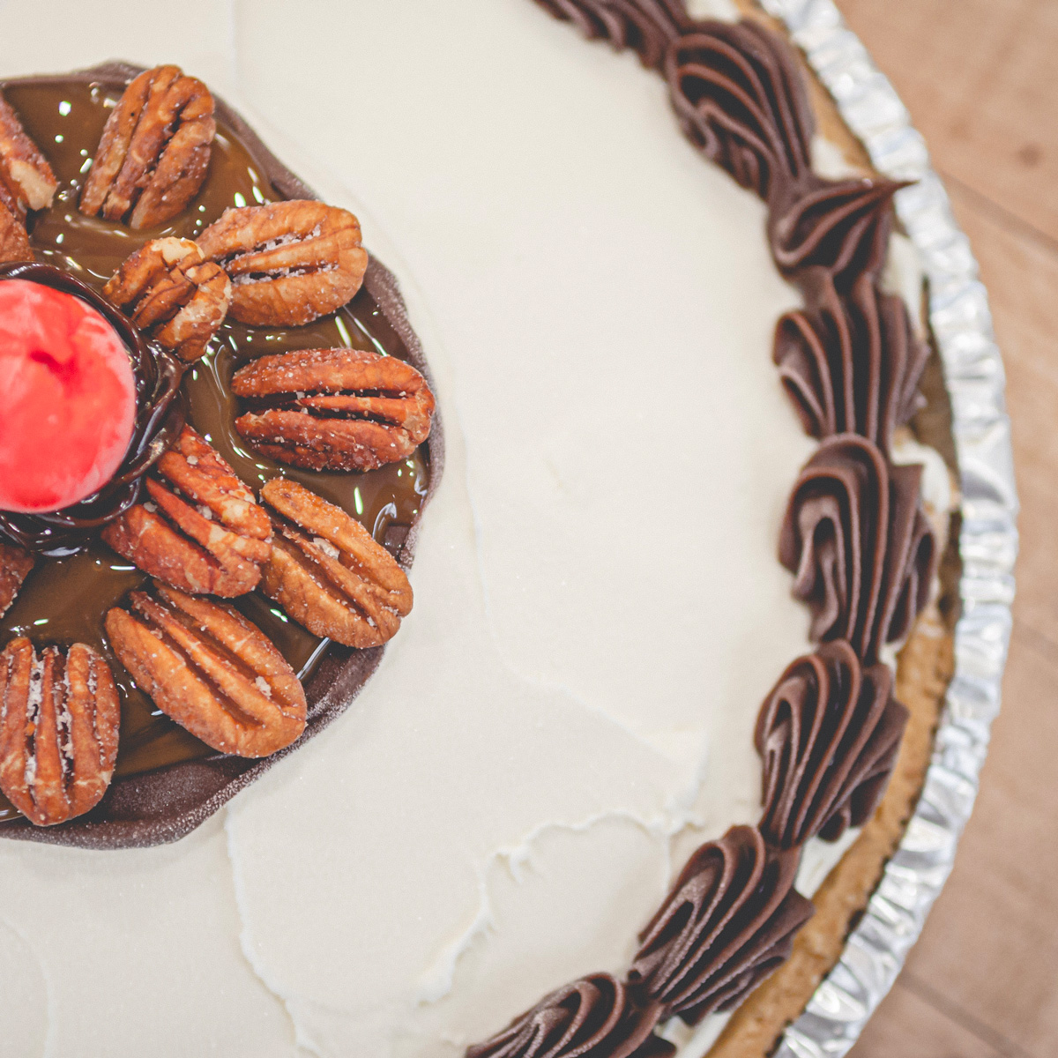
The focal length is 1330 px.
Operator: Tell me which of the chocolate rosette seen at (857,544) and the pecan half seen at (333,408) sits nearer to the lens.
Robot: The pecan half.
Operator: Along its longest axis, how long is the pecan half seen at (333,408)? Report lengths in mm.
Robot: 24 millimeters.
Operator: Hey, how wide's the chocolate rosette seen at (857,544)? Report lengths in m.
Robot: 0.021 meters.
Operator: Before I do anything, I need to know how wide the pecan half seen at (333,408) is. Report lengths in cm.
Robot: 1.4 centimeters.
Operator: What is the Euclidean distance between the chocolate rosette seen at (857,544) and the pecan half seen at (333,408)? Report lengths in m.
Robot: 0.073 meters.
